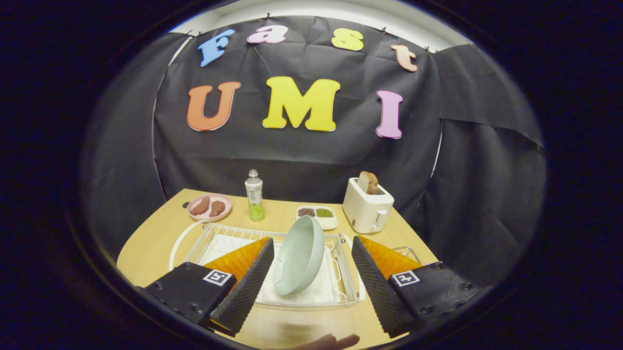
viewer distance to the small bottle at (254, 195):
50 cm
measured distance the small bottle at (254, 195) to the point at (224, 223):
17 cm
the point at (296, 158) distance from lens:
75 cm
